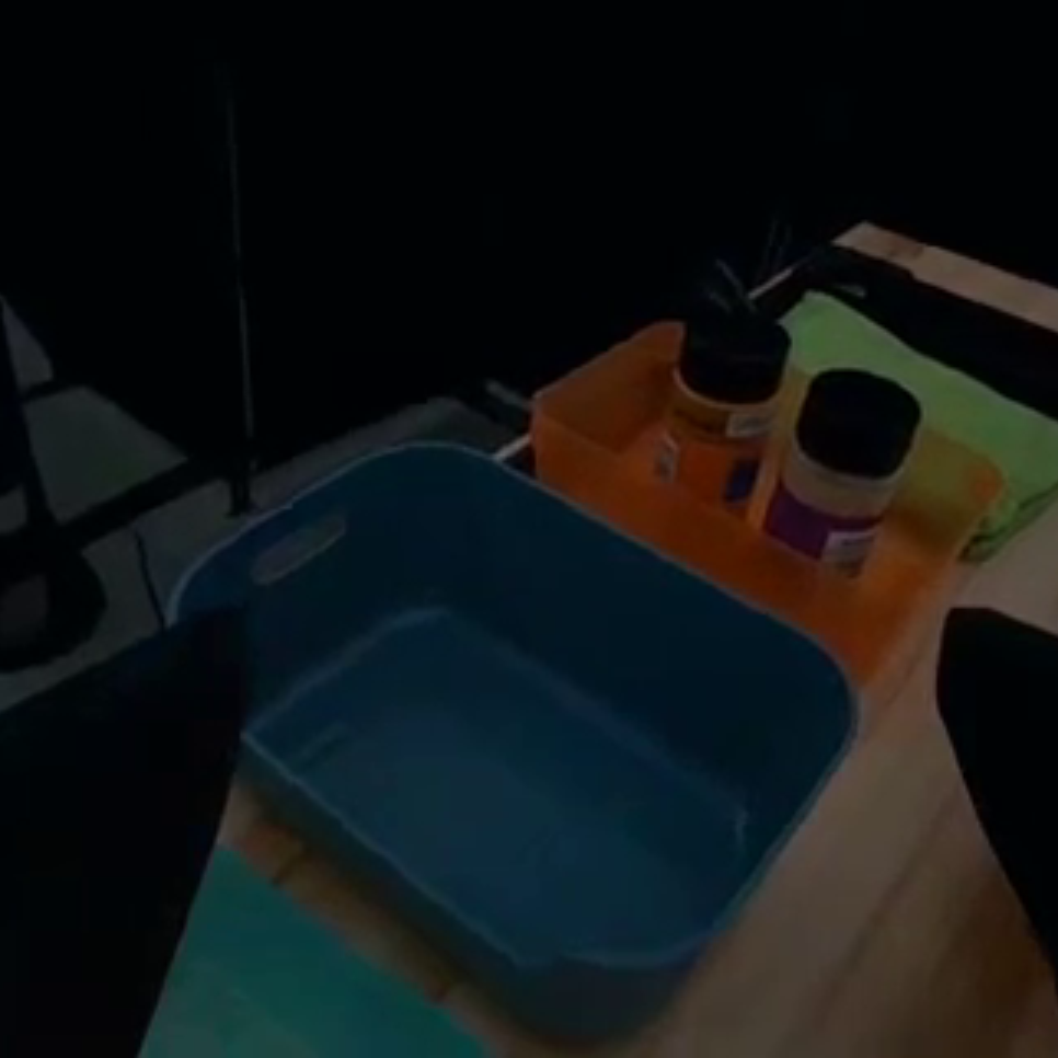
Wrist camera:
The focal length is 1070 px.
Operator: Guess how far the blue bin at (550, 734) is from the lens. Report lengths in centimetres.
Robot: 42 centimetres.
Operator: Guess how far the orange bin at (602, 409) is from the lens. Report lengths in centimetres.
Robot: 52 centimetres.
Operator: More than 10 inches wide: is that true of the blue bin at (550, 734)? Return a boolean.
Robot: False
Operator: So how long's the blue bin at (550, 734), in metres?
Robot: 0.22 metres.
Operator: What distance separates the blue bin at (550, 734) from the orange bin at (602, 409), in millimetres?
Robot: 173 millimetres.
